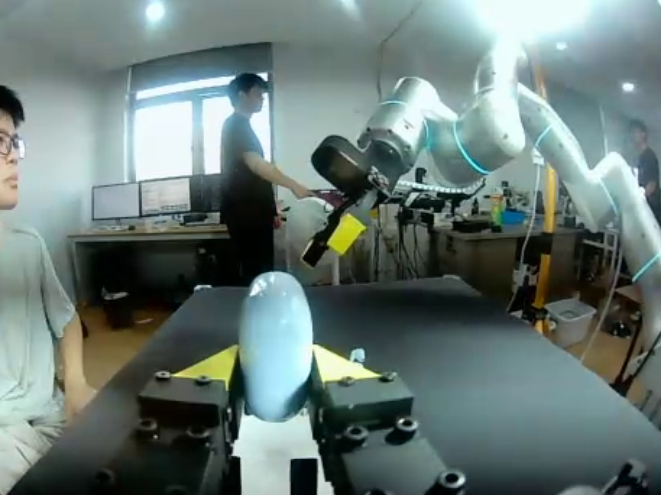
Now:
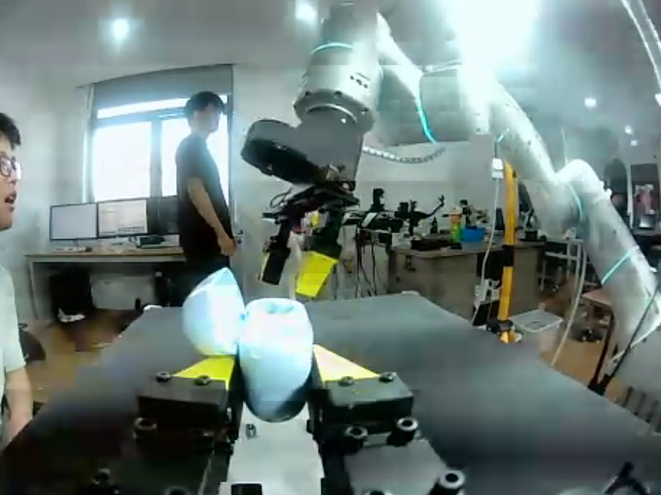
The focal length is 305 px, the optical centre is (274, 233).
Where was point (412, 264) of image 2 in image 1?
[454, 245]
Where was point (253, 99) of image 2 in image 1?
[294, 75]
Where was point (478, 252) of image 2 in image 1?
[517, 236]
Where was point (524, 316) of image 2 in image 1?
[559, 304]
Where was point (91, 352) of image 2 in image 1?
[135, 328]
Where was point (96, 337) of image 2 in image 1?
[140, 314]
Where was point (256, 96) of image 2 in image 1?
[296, 73]
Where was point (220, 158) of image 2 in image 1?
[263, 136]
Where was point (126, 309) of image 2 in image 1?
[169, 285]
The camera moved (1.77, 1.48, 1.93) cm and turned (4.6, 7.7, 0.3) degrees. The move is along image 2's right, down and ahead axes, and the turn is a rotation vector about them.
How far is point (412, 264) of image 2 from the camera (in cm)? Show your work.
Match in image 1: (454, 245)
Lens distortion: too large to triangulate
Estimated depth ≈ 159.4 cm
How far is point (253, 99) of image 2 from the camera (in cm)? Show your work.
Match in image 1: (294, 75)
Lens distortion: too large to triangulate
Estimated depth ≈ 272.3 cm
